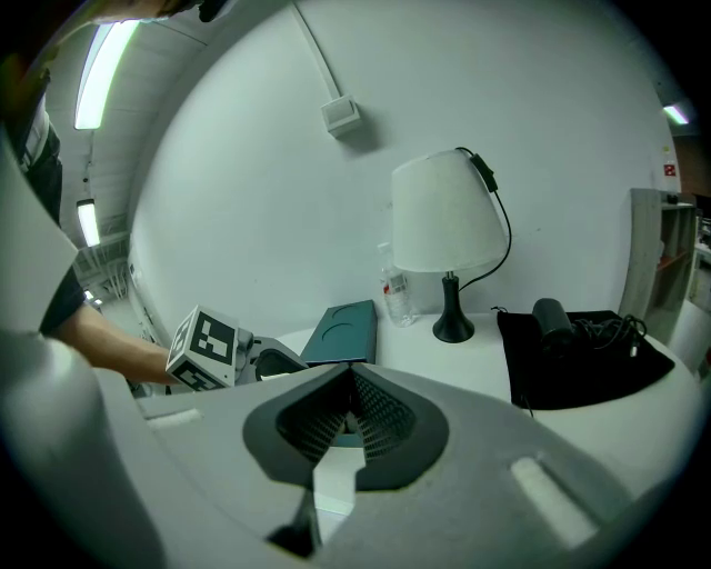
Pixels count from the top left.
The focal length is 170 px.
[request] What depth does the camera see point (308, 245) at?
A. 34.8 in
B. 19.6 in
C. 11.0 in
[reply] B
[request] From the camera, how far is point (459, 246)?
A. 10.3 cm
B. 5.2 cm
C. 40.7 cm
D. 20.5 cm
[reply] D
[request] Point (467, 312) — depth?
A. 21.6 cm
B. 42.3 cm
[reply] B
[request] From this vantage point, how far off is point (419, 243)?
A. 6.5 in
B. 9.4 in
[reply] B
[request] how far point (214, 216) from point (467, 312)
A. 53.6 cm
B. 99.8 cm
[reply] B
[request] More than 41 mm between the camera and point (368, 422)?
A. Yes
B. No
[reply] A
